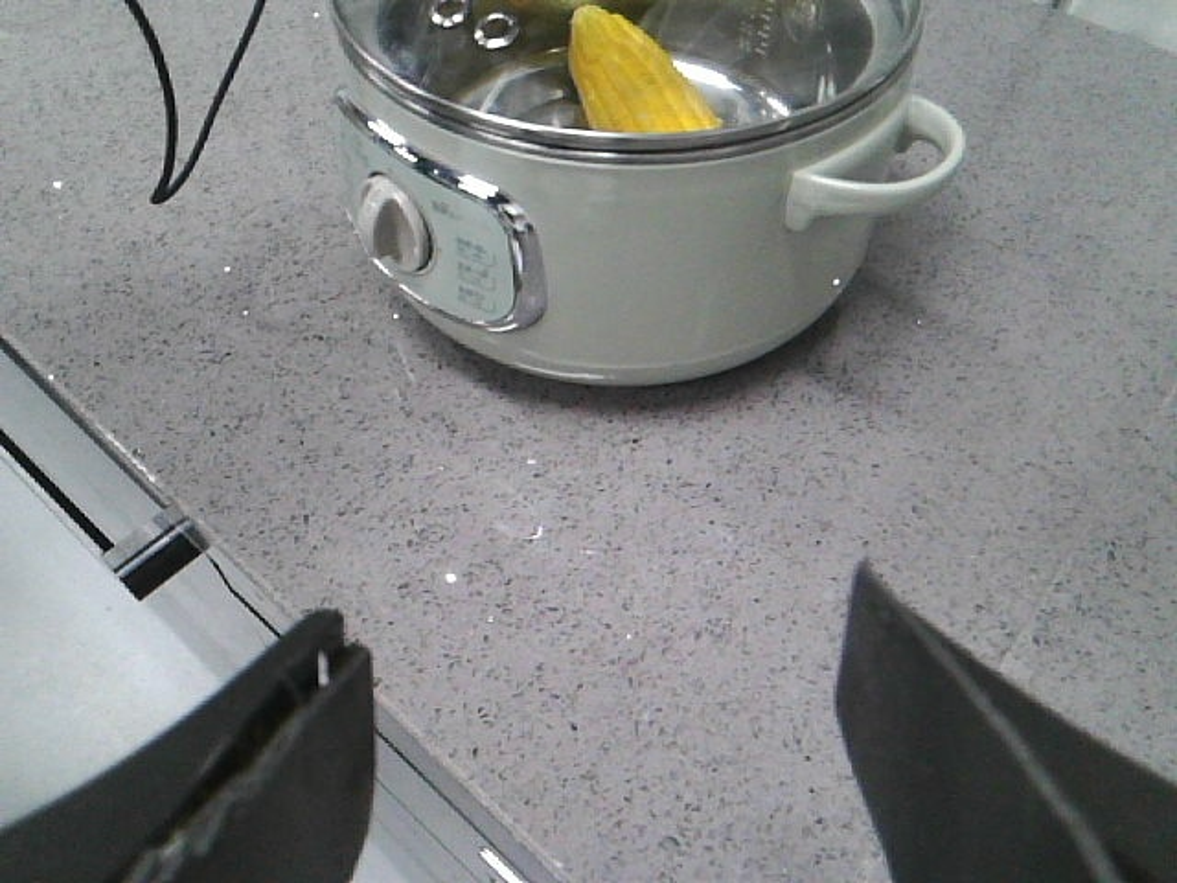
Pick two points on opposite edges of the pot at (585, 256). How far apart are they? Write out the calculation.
True size ≈ 23.2 cm
Edges: (344, 192), (935, 192)
Size in pixels = 935 - 344 = 591 px
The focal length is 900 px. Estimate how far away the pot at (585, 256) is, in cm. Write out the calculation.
Distance = focal length × true size / size in pixels = 900 × 23.2 / 591 = 35.3 cm
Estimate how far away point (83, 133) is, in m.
0.53
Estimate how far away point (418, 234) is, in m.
0.35
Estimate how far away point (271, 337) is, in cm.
43.5
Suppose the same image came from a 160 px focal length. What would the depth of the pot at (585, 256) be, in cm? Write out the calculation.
Distance = focal length × true size / size in pixels = 160 × 23.2 / 591 = 6.3 cm
